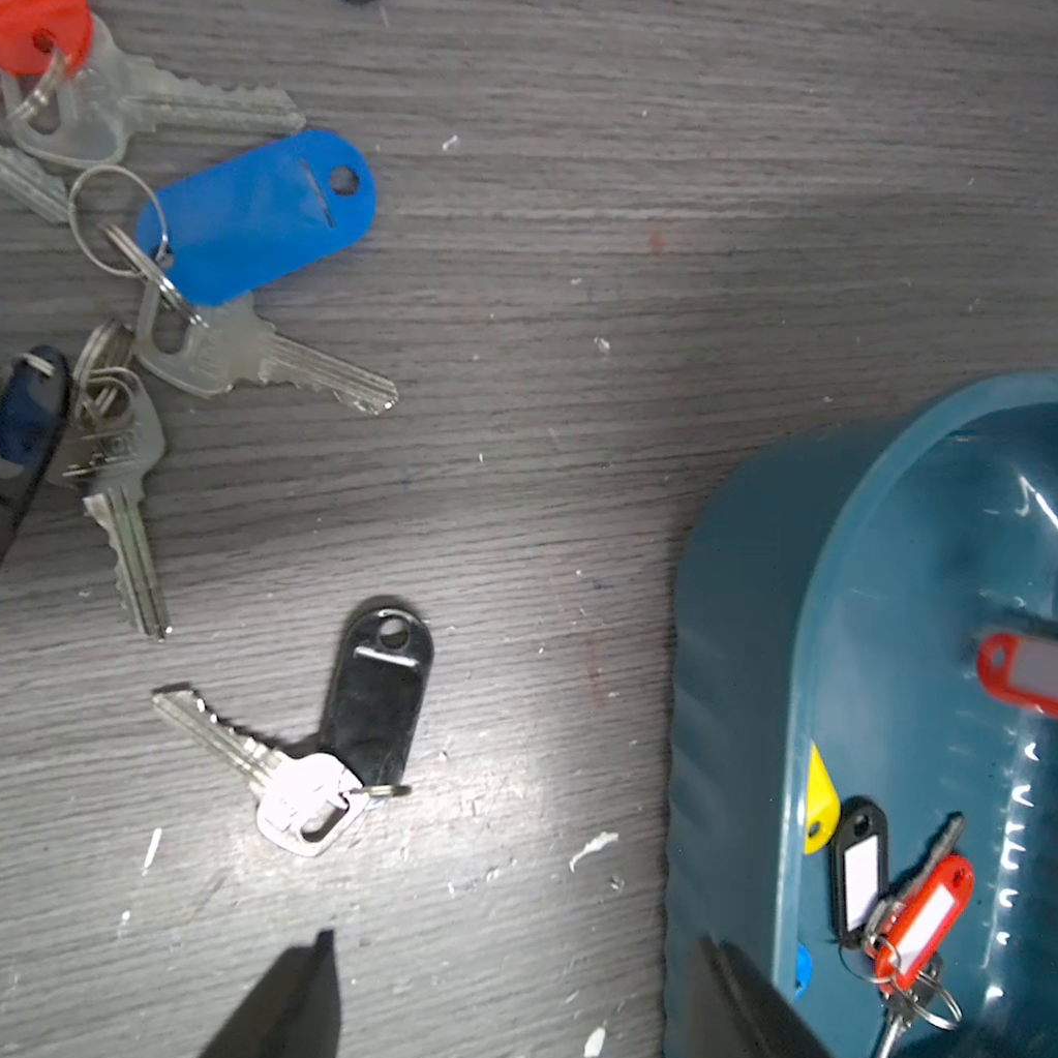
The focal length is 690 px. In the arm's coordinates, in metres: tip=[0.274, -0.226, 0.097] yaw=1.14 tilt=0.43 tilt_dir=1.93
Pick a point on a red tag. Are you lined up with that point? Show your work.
Red tag: pixel (1057, 681)
Going straight down, the gripper lands at: (393, 763)
Error right in the image ~ 0.177 m
Error up in the image ~ 0.012 m
Image right, in the arm's axes = (cos(yaw), sin(yaw)) = (cos(1.14), sin(1.14)) = (0.418, 0.909)
Image up, in the arm's axes = (-sin(yaw), cos(yaw)) = (-0.909, 0.418)
Move = error right * image right + error up * image up = 0.177 * (0.418, 0.909) + 0.012 * (-0.909, 0.418) = (0.063, 0.166) m
Target = tip + move = (0.274, -0.226) + (0.063, 0.166) = (0.337, -0.060) m
Distance to move = sqrt(0.063**2 + 0.166**2) = 0.178 m
Lined up (within 0.02 m)? 0.178 >= 0.02, so no
